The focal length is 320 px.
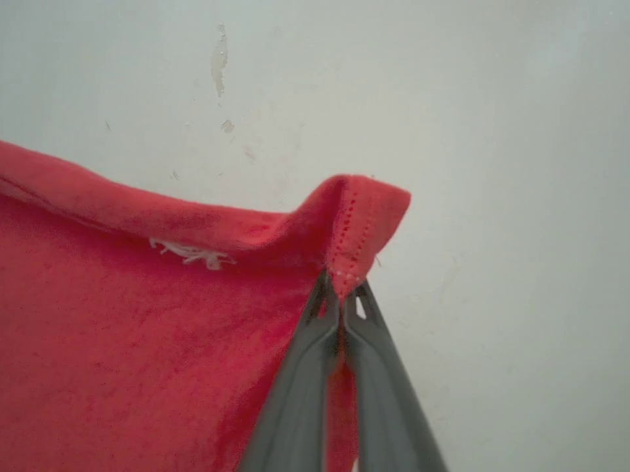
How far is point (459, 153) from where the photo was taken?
362mm

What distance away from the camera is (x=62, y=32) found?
48.8 cm

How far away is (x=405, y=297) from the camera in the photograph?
376 millimetres

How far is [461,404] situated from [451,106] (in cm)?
35.0

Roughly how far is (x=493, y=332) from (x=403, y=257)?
133 millimetres

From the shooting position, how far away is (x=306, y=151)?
1.325 ft

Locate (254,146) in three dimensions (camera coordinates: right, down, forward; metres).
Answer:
(-0.074, -0.110, 0.421)

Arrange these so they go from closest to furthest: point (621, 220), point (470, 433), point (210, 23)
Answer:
point (621, 220) → point (470, 433) → point (210, 23)

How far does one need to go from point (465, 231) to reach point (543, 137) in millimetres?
132

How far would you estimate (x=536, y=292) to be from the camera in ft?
1.096

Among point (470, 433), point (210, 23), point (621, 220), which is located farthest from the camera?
point (210, 23)

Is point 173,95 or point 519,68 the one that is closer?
point 519,68

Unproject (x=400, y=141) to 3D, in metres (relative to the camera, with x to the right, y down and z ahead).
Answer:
(0.100, -0.109, 0.379)

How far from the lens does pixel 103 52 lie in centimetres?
46.9

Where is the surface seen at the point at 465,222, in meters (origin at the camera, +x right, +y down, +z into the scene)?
(0.171, -0.016, 0.357)

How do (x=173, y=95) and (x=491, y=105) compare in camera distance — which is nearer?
(x=491, y=105)

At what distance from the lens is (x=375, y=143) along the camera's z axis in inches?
15.15

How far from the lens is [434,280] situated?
14.41 inches

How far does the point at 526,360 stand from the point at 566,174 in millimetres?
212

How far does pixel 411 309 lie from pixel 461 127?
0.218 meters

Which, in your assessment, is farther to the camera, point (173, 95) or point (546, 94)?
point (173, 95)

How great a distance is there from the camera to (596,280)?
12.48 inches

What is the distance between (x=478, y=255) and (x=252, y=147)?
0.301m
